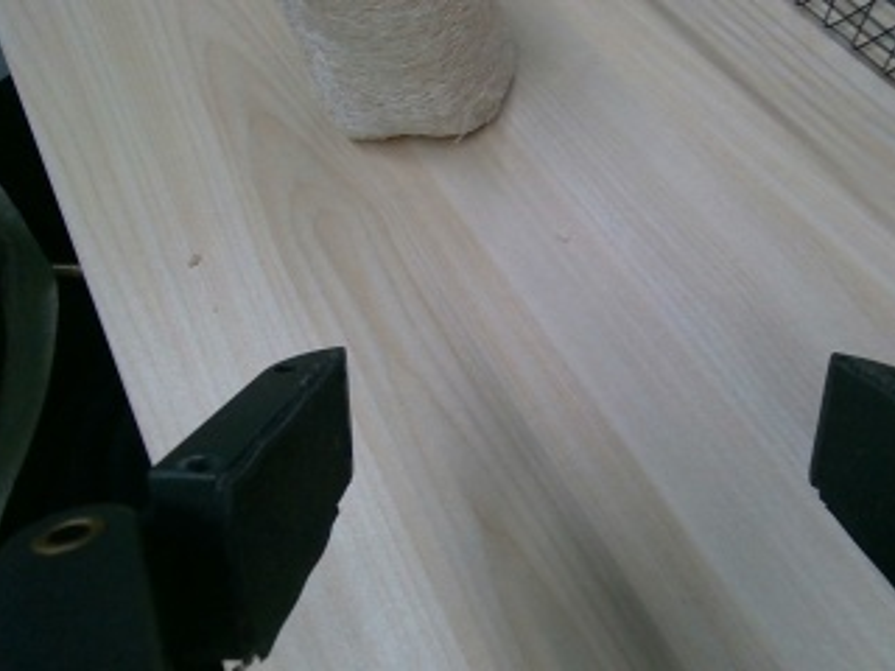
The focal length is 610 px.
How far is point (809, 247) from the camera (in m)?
0.172
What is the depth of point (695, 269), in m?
0.172
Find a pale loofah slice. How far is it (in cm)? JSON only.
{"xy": [409, 57], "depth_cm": 16.3}
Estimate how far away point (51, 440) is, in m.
0.255
